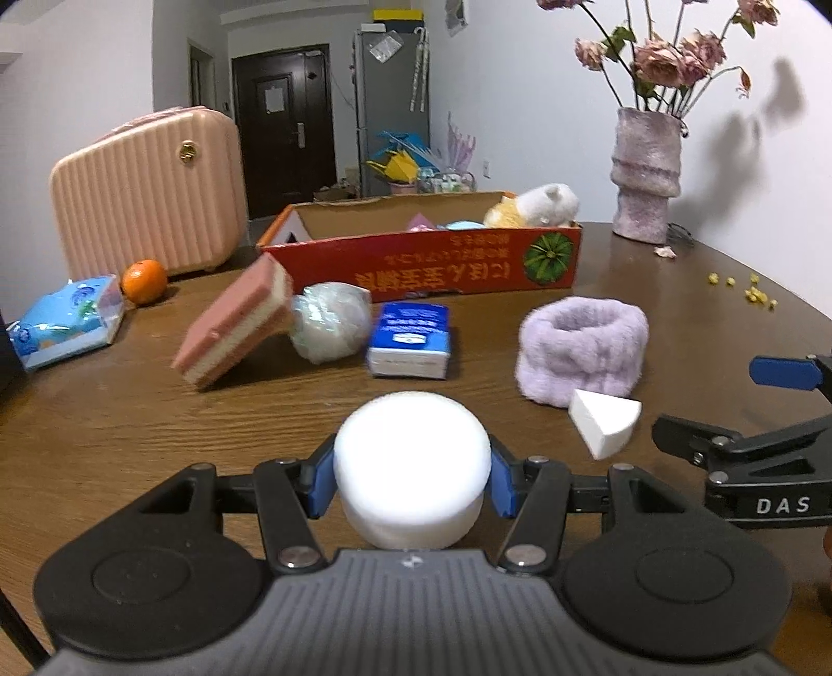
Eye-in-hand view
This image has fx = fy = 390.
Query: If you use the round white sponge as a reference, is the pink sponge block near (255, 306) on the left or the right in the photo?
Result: left
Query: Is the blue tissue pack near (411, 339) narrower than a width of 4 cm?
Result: No
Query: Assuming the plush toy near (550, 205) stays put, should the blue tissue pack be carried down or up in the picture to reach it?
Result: up
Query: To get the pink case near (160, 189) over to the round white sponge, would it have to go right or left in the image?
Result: right
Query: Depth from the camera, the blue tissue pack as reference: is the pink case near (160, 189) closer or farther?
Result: farther
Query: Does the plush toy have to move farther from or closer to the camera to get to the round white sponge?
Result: closer
